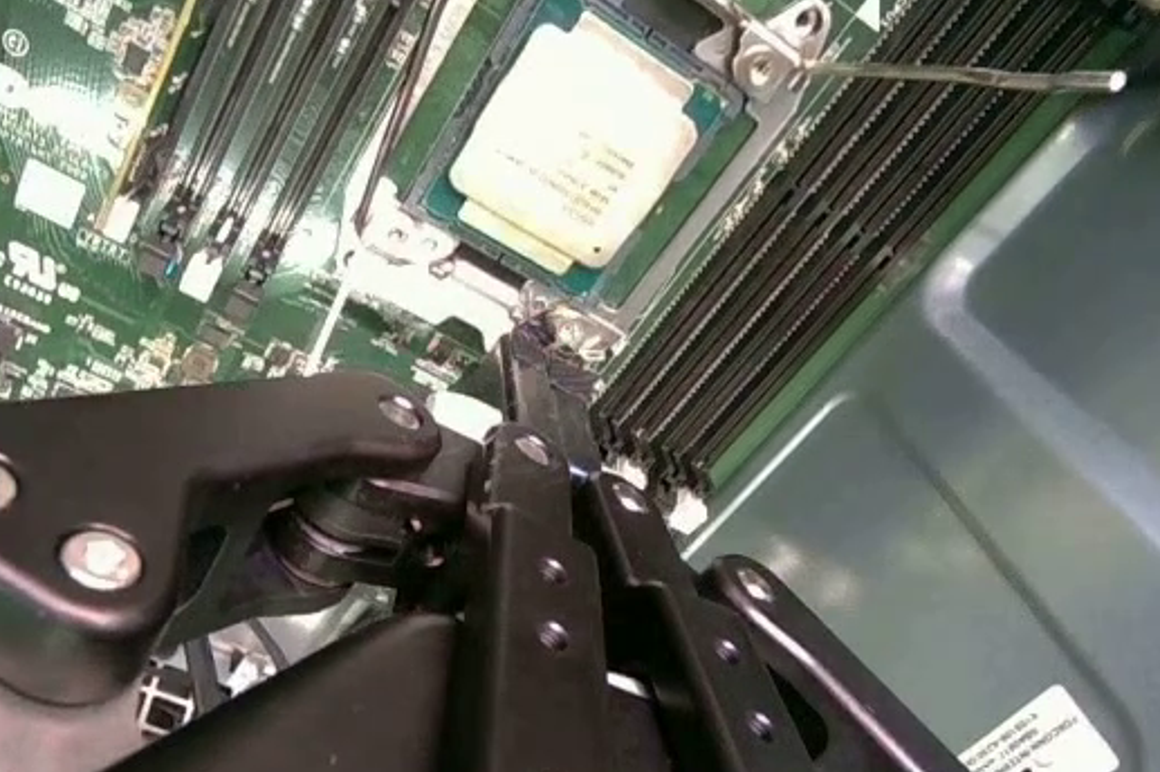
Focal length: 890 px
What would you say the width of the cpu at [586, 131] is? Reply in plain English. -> It's about 43 mm across.
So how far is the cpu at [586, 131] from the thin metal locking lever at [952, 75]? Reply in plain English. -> It's about 69 mm.
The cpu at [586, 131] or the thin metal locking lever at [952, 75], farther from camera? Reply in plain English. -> The cpu, I'd say.
